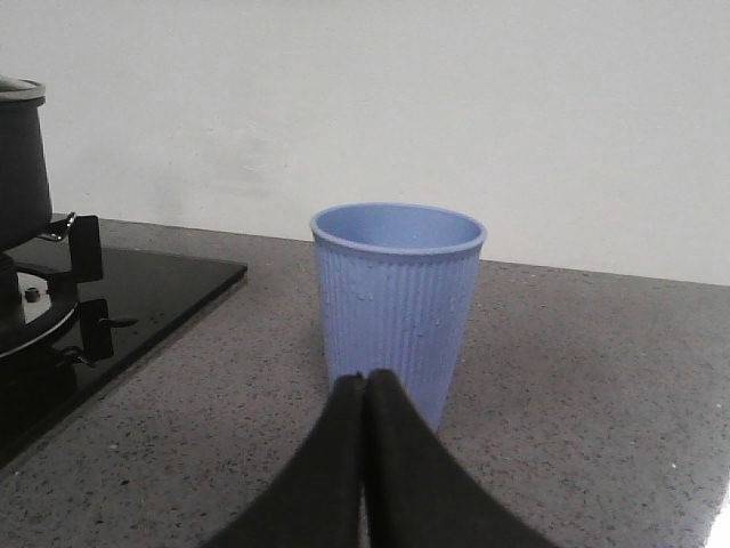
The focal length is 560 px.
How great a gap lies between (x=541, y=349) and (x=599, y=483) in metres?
0.131

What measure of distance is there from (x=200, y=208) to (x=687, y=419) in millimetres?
481

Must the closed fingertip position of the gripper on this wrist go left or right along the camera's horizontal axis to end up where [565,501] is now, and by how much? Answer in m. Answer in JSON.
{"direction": "right", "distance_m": 0.086}

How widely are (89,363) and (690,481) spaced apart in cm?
32.2

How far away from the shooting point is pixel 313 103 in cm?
53.7

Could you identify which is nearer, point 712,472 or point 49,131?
point 712,472

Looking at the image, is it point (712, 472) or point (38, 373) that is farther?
point (38, 373)

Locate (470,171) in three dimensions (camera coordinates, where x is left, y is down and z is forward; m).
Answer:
(-0.095, -0.084, 0.523)

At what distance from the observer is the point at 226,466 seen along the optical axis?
26.0cm

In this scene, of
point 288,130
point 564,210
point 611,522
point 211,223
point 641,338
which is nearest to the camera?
point 611,522

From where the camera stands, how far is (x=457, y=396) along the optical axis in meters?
0.323

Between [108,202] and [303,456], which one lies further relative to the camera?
[108,202]

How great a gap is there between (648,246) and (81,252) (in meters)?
0.473

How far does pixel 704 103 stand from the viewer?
1.513 feet

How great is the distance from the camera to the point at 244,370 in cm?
34.0

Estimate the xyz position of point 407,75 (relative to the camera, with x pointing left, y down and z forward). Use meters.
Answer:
(-0.035, -0.169, 0.509)

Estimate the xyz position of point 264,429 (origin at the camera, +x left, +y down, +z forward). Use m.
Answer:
(0.054, 0.086, 0.287)

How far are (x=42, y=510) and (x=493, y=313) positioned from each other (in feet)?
1.030

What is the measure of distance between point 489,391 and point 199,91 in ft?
1.359

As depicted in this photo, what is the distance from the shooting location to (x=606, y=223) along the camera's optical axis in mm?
511

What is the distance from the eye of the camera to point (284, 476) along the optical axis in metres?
0.076

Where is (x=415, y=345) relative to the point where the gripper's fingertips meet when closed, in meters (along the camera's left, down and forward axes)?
(-0.020, 0.005, 0.128)

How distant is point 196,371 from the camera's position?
13.27 inches

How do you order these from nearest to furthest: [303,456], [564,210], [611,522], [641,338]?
[303,456], [611,522], [641,338], [564,210]

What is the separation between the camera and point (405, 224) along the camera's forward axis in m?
0.303

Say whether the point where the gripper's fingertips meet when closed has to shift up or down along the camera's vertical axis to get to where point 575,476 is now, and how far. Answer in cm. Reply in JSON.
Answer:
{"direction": "down", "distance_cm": 6.8}

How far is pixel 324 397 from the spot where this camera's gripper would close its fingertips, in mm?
205
